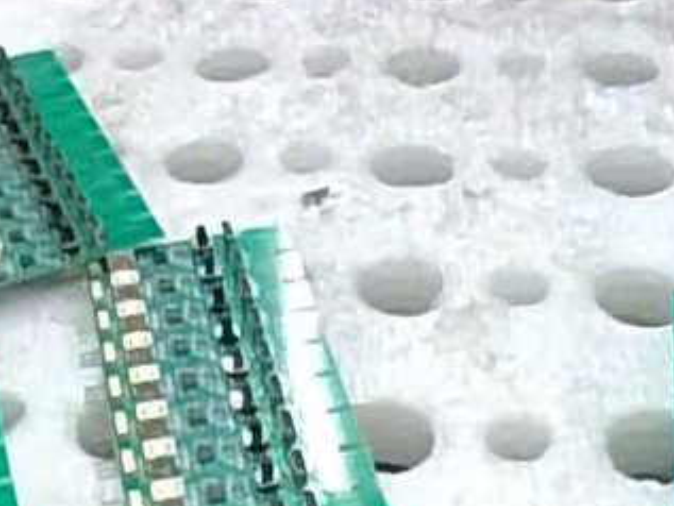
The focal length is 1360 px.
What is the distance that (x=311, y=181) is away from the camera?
44.3 centimetres

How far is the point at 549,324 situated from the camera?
38.5 centimetres

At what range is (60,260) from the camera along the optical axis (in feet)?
1.32

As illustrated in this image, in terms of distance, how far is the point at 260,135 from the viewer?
1.537ft

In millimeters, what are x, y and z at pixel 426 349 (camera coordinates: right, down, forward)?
(25, 27, 380)

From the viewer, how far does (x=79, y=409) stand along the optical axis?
1.199 ft

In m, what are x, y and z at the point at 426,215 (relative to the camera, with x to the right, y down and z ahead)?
(0.028, -0.011, 0.427)

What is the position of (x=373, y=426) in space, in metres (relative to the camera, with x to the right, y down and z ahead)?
(0.010, 0.046, 0.361)

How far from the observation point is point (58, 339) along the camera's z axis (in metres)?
0.38

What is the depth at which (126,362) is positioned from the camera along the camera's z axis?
1.214ft

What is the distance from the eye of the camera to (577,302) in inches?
15.41

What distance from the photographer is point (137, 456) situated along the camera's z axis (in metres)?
0.34
